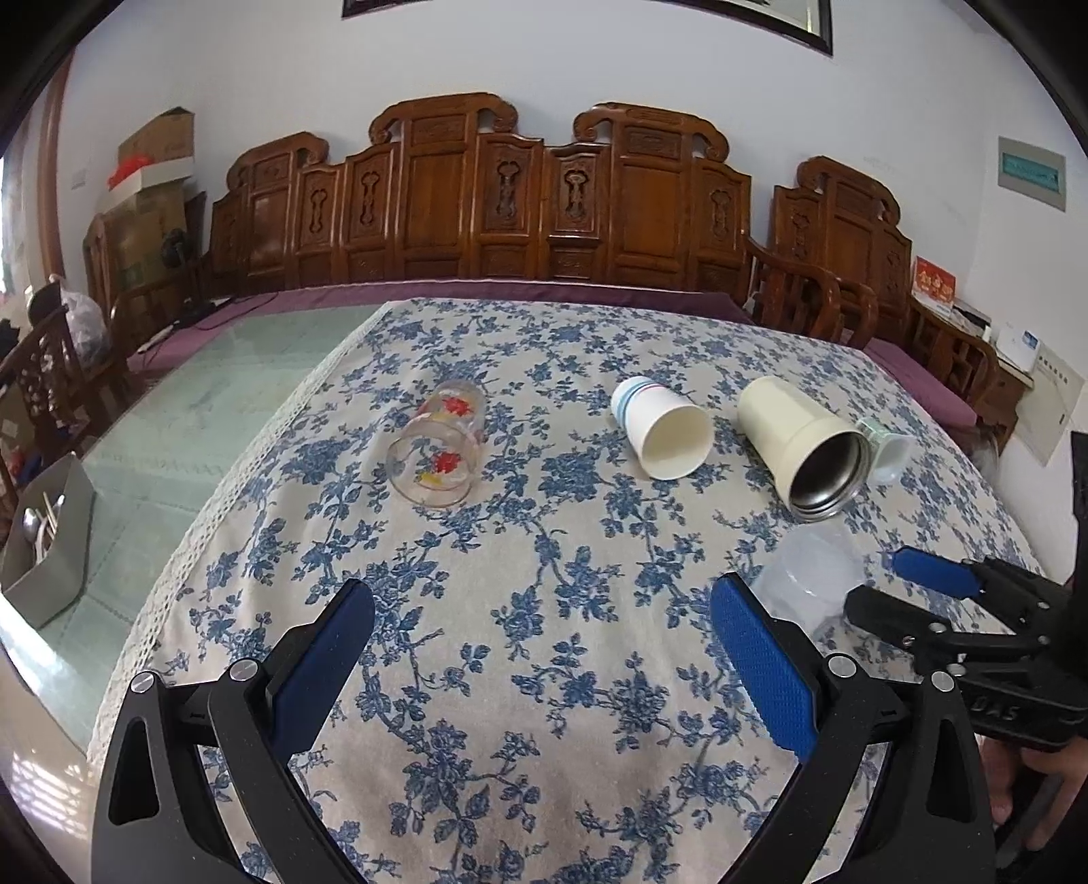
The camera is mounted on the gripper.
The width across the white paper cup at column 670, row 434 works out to 2.4 inches.
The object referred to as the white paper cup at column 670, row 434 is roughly 3.8 inches long.
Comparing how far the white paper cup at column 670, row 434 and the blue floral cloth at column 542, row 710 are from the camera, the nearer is the blue floral cloth.
